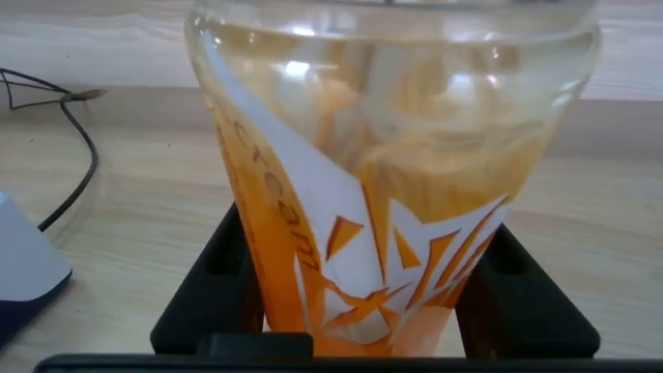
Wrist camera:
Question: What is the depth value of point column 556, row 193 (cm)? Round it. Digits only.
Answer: 25

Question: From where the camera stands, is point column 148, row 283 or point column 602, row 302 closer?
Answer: point column 602, row 302

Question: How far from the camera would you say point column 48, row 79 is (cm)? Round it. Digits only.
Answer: 54

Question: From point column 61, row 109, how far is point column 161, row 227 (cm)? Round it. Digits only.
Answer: 34

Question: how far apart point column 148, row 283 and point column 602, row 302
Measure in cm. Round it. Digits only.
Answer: 26

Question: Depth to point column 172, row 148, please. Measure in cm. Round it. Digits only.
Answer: 35

